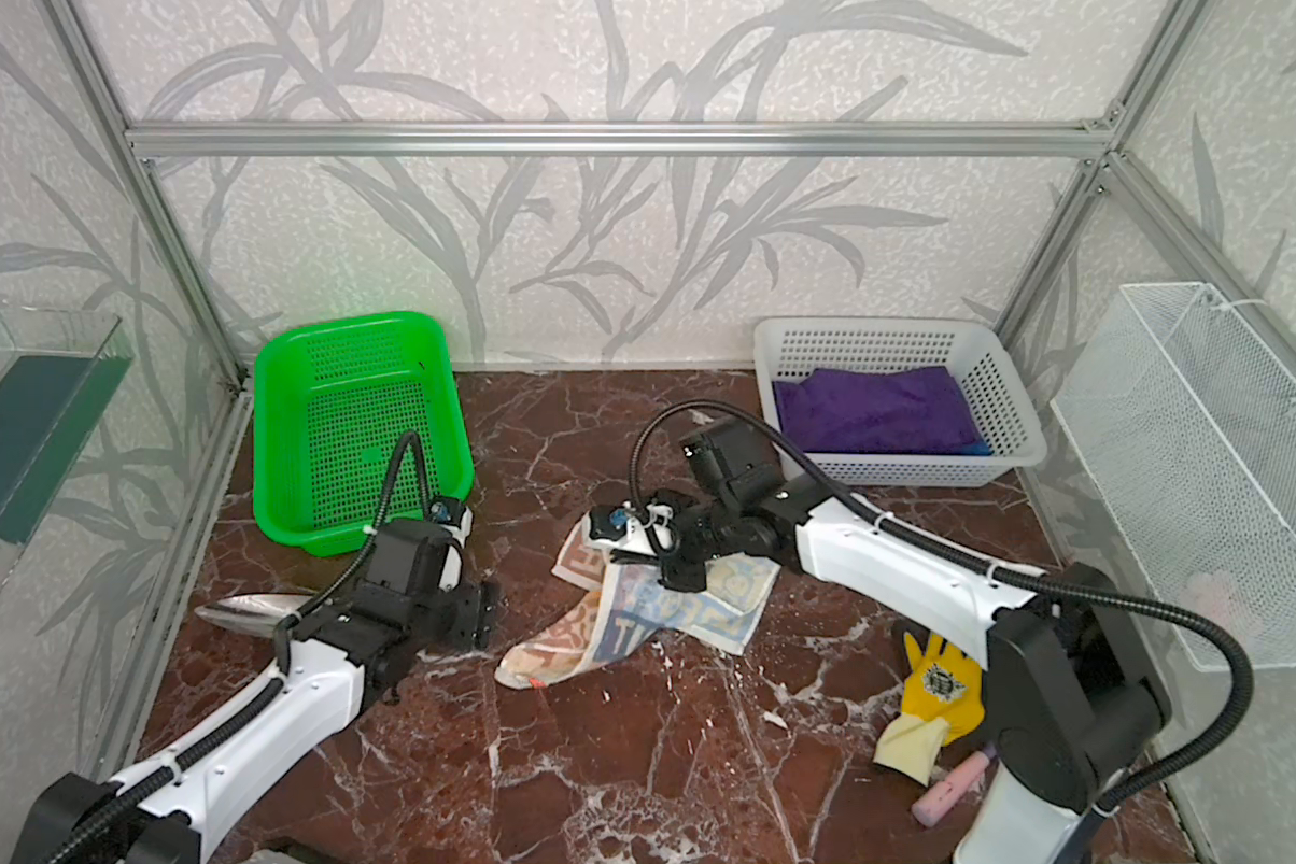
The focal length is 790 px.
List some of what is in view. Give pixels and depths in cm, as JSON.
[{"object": "purple towel", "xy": [915, 407], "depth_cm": 115.2}, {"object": "pale yellow cloth piece", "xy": [910, 745], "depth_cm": 84.6}, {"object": "white plastic basket", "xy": [969, 346], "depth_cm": 117.1}]
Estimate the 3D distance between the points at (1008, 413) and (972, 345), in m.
0.136
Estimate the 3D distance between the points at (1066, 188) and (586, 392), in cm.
70.2
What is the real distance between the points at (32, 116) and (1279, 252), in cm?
126.8
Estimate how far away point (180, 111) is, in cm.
95.8
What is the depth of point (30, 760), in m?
0.827
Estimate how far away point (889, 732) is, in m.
0.875
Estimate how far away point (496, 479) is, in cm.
110.5
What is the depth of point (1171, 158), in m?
0.906
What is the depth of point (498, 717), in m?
0.892
